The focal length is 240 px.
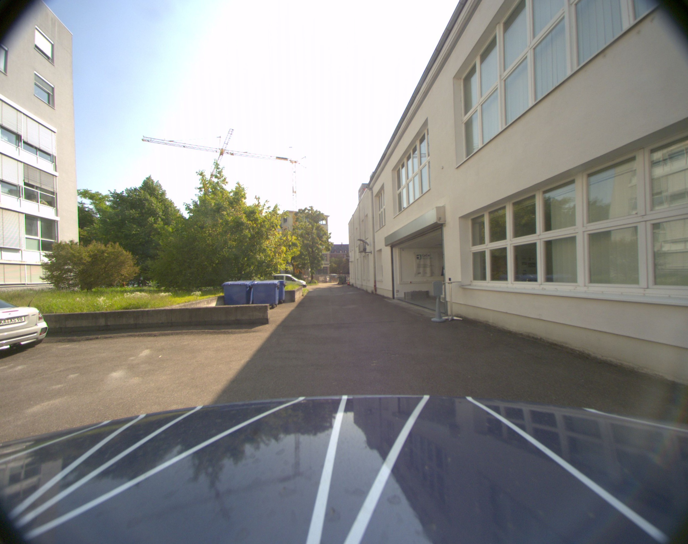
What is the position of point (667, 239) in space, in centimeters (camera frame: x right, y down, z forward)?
(448, -48, 336)

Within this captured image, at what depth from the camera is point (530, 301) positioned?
4785 mm

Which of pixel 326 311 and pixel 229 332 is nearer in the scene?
pixel 229 332

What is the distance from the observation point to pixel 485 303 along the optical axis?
6.21 metres

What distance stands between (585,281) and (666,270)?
860 millimetres

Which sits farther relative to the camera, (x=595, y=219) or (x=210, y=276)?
(x=210, y=276)

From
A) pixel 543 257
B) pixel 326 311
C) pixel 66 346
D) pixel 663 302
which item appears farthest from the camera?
pixel 326 311

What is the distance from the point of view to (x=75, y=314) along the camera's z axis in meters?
7.02

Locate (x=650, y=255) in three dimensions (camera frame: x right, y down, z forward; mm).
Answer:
(4187, -257, 3315)

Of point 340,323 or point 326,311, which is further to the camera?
point 326,311

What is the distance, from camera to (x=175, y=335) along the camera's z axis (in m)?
6.55

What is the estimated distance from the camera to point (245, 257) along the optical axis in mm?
16966

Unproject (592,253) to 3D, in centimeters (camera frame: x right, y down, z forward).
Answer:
(420, -36, 411)

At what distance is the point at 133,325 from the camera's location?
22.2ft

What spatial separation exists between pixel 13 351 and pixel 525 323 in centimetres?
1064

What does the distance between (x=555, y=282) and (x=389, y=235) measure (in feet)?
33.4

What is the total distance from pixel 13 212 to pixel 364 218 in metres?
22.4

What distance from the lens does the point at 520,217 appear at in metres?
6.20

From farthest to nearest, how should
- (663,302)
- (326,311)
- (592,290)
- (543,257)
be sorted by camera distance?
(326,311), (543,257), (592,290), (663,302)

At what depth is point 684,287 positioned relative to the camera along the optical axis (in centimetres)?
324

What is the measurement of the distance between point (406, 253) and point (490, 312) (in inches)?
345

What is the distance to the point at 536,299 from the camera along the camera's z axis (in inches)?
199

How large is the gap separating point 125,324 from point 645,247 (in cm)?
1096
